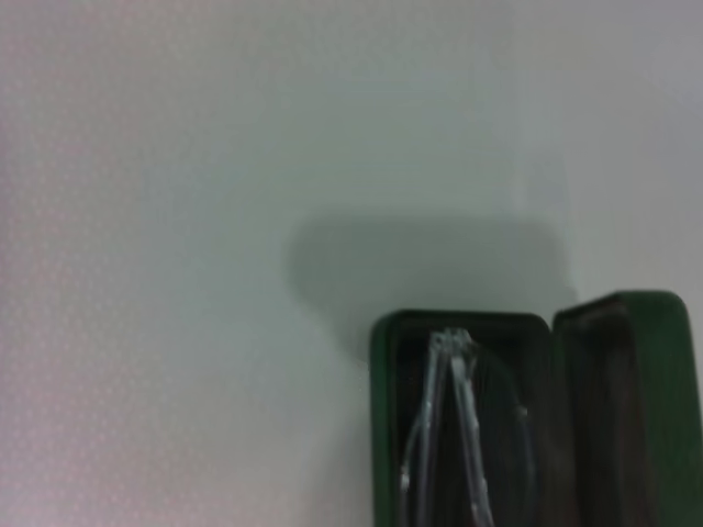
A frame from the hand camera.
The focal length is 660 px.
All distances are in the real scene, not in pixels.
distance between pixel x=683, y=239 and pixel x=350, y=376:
166 mm.
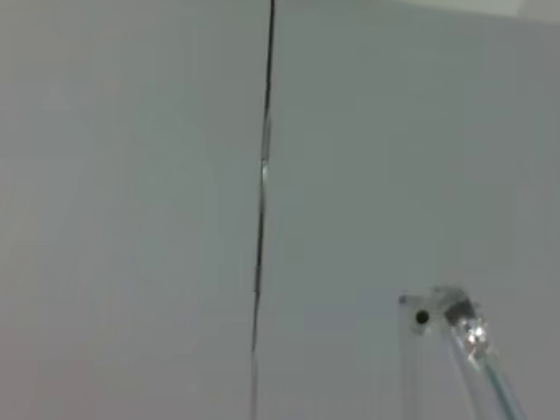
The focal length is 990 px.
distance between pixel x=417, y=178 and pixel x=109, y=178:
257 mm.
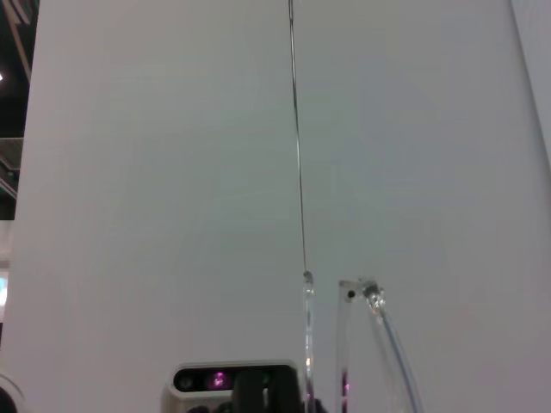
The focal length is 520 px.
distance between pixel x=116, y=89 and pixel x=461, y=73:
502 mm.
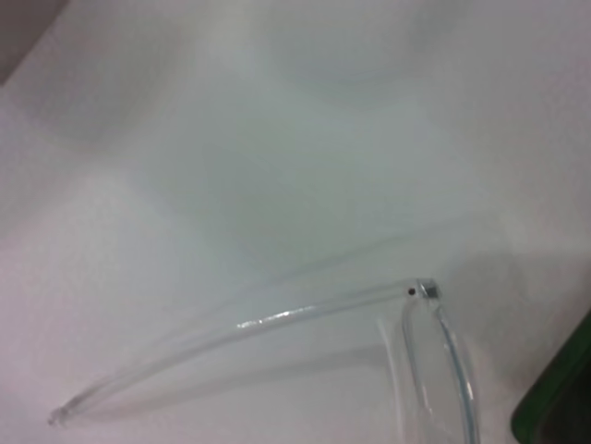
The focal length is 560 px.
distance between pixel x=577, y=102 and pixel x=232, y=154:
137 mm.
